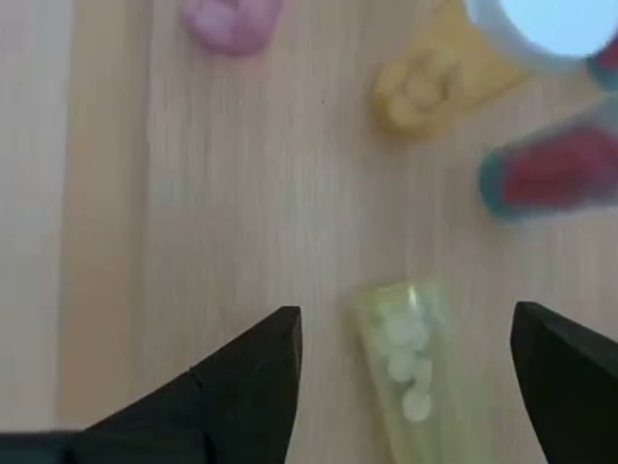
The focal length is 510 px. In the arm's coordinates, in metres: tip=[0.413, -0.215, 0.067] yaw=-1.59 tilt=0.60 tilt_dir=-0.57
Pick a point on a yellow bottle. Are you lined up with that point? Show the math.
Yellow bottle: at (404, 366)
Spot straight below the gripper: (369, 325)
Error right in the image ~ 0.010 m
Error up in the image ~ -0.011 m
Image right, in the arm's axes = (cos(yaw), sin(yaw)) = (cos(-1.59), sin(-1.59)) = (-0.019, -1.000)
Image up, in the arm's axes = (-sin(yaw), cos(yaw)) = (1.000, -0.019)
Move = error right * image right + error up * image up = 0.010 * (-0.019, -1.000) + (-0.011) * (1.000, -0.019) = (-0.011, -0.010) m
New position = tip + move = (0.413, -0.215) + (-0.011, -0.010) = (0.402, -0.225) m
Distance to move = sqrt((-0.011)**2 + (-0.010)**2) = 0.015 m
Lined up (within 0.02 m)? 0.015 < 0.02, so yes
